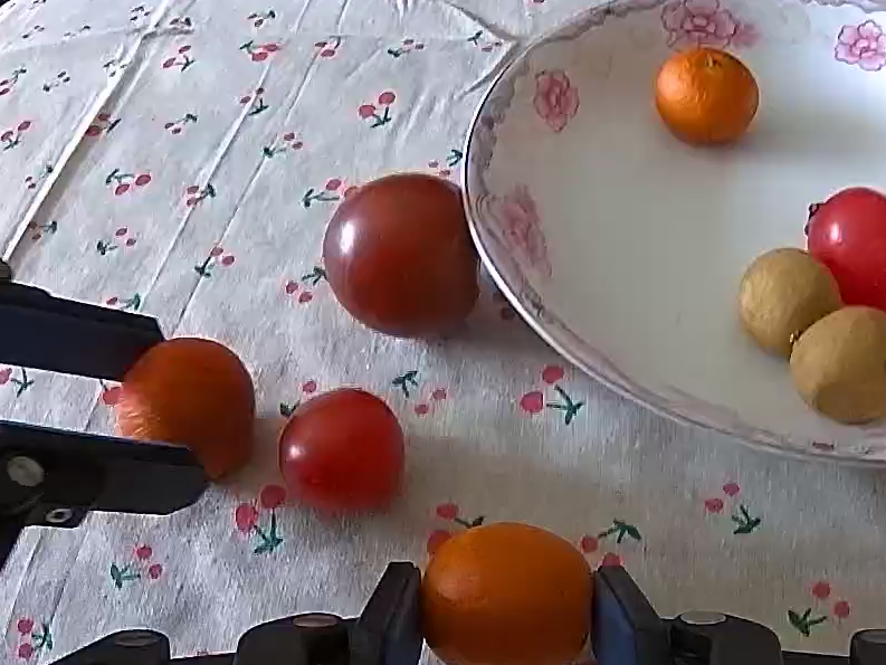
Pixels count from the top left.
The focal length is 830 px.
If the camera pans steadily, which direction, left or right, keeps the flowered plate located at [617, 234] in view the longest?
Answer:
right
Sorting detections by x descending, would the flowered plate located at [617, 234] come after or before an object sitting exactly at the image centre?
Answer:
before
